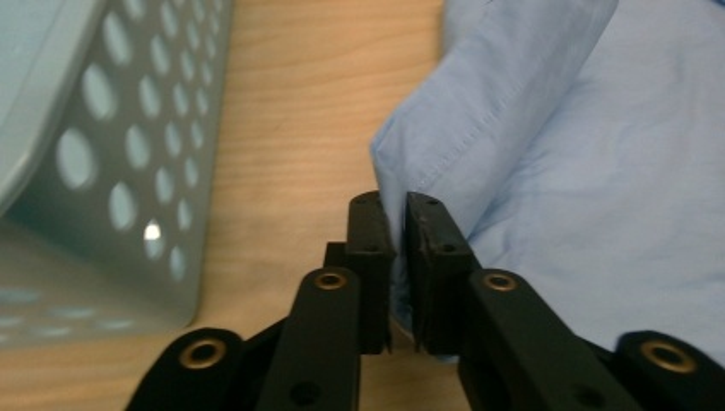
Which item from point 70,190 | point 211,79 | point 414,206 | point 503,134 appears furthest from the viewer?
point 211,79

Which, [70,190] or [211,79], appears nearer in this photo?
[70,190]

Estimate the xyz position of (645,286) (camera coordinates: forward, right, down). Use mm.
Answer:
(120, 92, 26)

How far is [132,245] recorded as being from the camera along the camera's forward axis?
87 mm

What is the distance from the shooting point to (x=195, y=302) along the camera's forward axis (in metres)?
0.119

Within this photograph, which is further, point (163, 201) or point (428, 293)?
point (163, 201)

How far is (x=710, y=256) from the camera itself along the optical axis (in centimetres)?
12.3

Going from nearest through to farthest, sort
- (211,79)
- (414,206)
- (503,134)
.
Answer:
(414,206) → (503,134) → (211,79)

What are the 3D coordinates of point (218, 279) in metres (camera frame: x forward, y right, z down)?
(0.124, -0.048, 0.025)

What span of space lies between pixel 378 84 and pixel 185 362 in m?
0.140

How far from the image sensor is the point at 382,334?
79 mm

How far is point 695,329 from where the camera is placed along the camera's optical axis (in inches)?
4.44

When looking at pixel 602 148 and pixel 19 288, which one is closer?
pixel 19 288

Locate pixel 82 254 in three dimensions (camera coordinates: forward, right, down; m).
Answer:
(0.072, -0.055, 0.009)

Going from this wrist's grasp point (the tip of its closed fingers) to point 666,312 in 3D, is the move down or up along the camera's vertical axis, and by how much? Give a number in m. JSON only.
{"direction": "down", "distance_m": 0.026}

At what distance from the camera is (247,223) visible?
134mm

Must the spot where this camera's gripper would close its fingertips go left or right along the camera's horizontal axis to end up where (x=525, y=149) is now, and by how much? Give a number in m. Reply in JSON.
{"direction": "right", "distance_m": 0.053}

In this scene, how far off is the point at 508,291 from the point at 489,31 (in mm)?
103

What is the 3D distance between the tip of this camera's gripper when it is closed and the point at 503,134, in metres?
0.049

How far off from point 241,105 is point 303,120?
1.15 inches

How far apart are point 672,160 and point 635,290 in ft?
0.194

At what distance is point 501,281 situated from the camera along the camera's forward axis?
7.1 centimetres

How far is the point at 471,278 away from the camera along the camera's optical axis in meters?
0.071

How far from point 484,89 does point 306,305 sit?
100mm

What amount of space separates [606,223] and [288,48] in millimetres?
155

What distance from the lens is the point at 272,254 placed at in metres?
0.128

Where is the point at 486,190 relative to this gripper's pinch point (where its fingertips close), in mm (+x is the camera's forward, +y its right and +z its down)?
(1, 29, -12)
